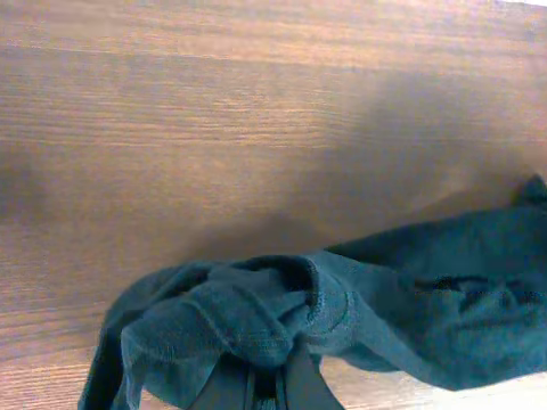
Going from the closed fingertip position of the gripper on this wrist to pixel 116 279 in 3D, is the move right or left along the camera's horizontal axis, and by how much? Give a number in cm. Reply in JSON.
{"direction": "left", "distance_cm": 11.7}

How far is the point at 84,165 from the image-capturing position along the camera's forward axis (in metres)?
0.310

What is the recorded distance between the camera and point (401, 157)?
0.385m

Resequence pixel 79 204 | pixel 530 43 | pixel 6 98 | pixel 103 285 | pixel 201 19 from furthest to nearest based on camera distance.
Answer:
1. pixel 530 43
2. pixel 201 19
3. pixel 6 98
4. pixel 79 204
5. pixel 103 285

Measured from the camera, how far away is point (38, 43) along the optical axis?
0.348 meters

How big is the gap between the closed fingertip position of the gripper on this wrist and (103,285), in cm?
22.2

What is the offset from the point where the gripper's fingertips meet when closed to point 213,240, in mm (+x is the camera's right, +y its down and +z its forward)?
(-48, -4, 213)

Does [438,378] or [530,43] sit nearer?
[438,378]

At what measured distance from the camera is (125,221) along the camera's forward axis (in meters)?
0.299

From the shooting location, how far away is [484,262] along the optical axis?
1.083 ft

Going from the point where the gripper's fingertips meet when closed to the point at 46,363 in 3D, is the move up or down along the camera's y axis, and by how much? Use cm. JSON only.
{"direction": "down", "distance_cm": 7.5}

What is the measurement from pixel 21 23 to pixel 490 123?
0.512 metres

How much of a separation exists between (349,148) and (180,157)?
0.546 feet

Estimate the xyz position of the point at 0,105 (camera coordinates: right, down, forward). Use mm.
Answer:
(-237, -87, 316)

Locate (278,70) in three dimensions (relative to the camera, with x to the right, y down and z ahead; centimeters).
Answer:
(0.5, -14.5, 39.7)

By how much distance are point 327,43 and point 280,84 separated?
9.0 cm

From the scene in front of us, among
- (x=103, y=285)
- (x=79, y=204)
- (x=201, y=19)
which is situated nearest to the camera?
(x=103, y=285)

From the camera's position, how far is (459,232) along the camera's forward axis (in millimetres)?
334

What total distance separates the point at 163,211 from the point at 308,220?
126 mm

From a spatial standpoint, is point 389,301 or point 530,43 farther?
point 530,43

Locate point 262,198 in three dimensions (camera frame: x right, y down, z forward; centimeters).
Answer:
(-1.0, -0.6, 33.3)

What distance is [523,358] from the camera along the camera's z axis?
310 mm

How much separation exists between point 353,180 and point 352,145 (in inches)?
1.61

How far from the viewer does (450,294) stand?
306 mm

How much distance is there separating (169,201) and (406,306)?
21.3 centimetres

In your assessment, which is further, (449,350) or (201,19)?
(201,19)

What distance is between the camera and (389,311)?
29.0 cm
